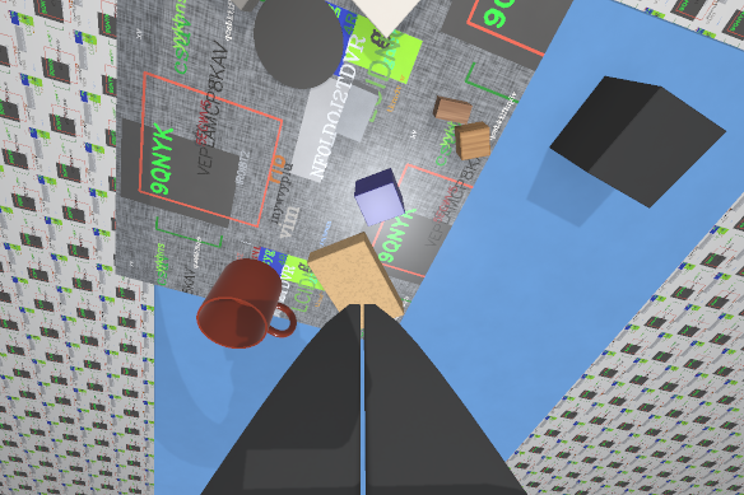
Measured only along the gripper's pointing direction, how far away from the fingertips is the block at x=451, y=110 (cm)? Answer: 30.2 cm
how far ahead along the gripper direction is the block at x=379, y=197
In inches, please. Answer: 11.2 in
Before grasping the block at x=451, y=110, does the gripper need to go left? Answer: no
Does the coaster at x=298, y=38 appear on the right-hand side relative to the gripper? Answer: no
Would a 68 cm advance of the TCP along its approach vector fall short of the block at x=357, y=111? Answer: no
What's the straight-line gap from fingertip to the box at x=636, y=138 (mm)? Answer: 349 mm
